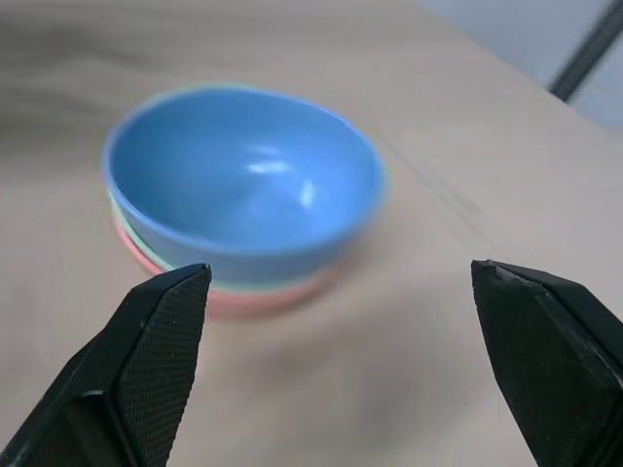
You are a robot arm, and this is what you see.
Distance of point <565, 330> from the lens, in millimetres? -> 67 mm
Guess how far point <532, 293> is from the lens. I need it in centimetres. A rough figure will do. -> 7 cm
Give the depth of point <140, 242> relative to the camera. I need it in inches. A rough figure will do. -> 8 in
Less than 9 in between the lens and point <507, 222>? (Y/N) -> N
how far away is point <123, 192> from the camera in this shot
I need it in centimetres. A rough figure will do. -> 20 cm
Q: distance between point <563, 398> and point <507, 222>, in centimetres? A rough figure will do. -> 31 cm
